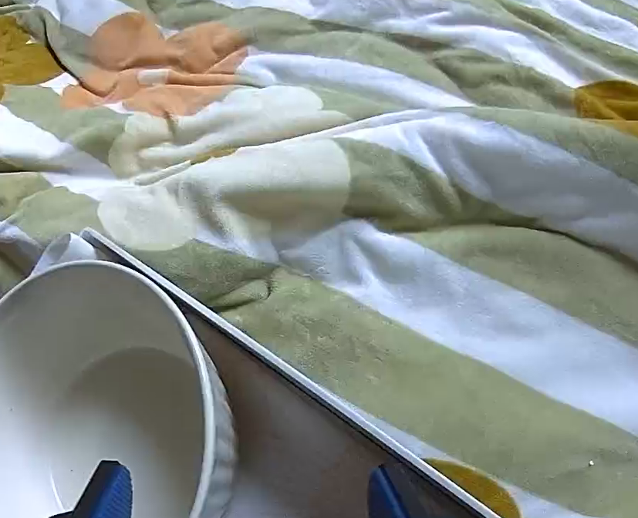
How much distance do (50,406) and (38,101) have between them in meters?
0.483

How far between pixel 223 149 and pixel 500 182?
0.820 ft

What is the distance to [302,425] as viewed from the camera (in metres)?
0.147

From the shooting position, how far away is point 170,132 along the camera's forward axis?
468 millimetres

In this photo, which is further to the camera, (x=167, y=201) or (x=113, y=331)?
(x=167, y=201)

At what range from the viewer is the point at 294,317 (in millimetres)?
362

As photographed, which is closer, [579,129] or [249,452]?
[249,452]

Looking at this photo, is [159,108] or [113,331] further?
[159,108]

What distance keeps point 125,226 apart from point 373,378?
0.804 feet

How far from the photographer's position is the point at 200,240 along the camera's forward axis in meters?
0.383

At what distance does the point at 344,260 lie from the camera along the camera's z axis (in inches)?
14.63

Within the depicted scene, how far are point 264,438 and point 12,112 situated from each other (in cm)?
52.7

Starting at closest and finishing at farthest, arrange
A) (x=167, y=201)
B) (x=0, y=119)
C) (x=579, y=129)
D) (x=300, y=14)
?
(x=579, y=129)
(x=167, y=201)
(x=0, y=119)
(x=300, y=14)

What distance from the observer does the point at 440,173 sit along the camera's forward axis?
0.362m

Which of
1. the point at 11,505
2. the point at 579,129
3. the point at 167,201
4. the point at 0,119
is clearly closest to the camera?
the point at 11,505

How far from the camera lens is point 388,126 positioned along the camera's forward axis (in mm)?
386

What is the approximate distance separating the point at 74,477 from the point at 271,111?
38.0 cm

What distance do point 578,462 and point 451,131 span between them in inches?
10.34

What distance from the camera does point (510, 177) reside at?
344mm

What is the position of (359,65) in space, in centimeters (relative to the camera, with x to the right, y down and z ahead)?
(4.7, -20.7, 47.4)

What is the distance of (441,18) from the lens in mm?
468

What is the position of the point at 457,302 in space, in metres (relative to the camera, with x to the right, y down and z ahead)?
(0.104, 0.029, 0.343)

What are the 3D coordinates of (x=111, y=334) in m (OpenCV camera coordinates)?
(-0.076, 0.027, 0.162)
